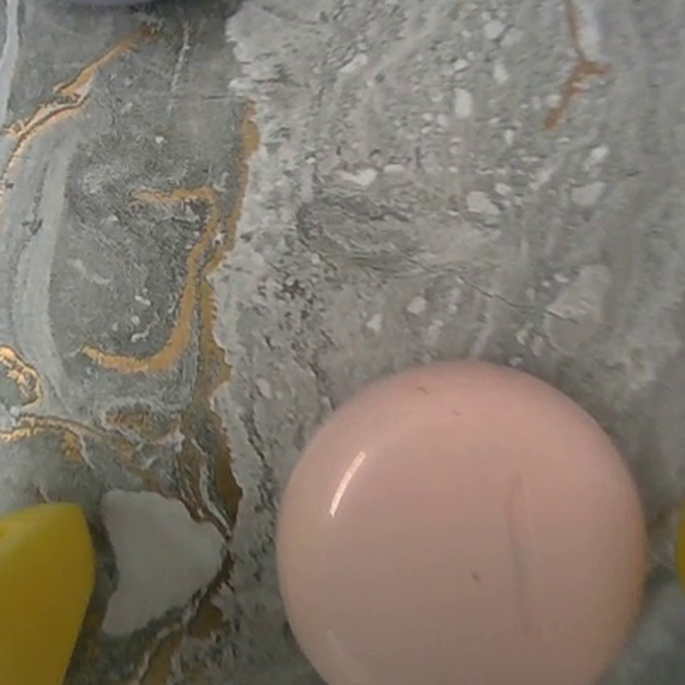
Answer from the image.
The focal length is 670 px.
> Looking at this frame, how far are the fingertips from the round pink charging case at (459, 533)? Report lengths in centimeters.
1.8 centimeters
